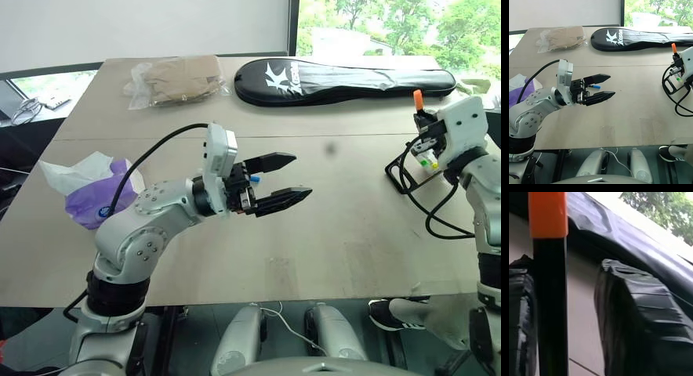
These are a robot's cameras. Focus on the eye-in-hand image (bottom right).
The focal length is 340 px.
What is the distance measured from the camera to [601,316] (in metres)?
0.097

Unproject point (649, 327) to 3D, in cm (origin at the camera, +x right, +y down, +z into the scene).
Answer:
(0.9, 0.8, 6.7)

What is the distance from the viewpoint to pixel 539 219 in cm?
8.7

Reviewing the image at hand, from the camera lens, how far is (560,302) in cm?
9.6

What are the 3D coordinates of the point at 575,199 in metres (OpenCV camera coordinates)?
(-0.028, -0.098, 0.390)

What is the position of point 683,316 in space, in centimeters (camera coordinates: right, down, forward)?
(1.6, 0.6, 7.3)

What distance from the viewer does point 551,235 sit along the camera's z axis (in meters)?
0.089

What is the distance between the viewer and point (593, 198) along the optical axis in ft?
1.445

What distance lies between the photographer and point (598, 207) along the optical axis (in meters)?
0.419

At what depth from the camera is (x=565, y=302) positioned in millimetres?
97

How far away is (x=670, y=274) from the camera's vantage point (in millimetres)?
422

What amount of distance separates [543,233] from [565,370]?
4.3 centimetres

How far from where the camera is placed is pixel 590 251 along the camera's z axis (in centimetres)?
38.5
